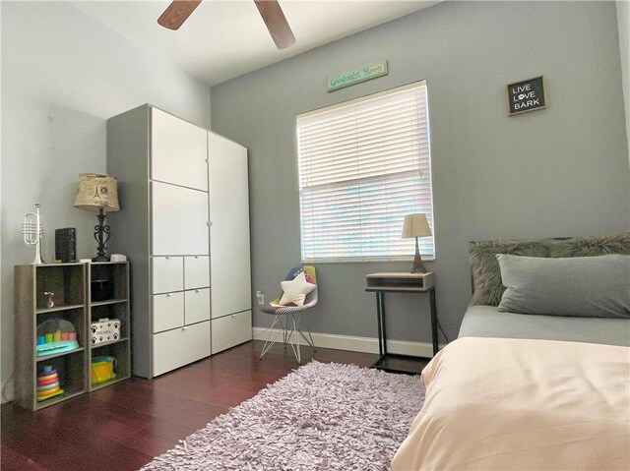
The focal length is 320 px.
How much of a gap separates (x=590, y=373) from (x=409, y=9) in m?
3.22

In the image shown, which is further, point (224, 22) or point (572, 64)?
point (224, 22)

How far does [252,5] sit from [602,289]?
328cm

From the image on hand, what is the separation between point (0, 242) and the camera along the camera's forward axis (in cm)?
221

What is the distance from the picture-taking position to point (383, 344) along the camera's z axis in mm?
2861

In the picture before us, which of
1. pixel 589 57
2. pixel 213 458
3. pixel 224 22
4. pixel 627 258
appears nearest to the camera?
pixel 213 458

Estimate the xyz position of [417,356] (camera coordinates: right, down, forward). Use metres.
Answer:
(0.91, 1.07, 2.82)

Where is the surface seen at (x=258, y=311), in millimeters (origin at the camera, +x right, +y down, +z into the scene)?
(-650, 870, 3658)

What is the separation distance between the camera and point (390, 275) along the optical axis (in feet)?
8.44

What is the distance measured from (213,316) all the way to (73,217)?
4.81 ft

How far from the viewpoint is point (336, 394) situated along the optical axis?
2.06 m

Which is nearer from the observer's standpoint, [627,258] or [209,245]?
[627,258]

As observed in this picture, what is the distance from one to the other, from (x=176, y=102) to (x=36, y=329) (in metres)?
2.68

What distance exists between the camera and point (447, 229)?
2.76m

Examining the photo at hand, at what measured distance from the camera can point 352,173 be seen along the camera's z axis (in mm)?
3203

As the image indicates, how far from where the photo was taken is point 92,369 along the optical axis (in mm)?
2426

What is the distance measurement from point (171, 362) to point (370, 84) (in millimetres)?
3140

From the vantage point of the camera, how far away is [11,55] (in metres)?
2.35

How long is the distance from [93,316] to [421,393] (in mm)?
2632

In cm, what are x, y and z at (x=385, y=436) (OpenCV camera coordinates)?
(35, 100, 158)

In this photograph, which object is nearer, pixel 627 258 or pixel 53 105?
pixel 627 258

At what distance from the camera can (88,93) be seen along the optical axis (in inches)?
111

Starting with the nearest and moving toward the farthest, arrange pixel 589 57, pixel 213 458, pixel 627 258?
pixel 213 458 → pixel 627 258 → pixel 589 57
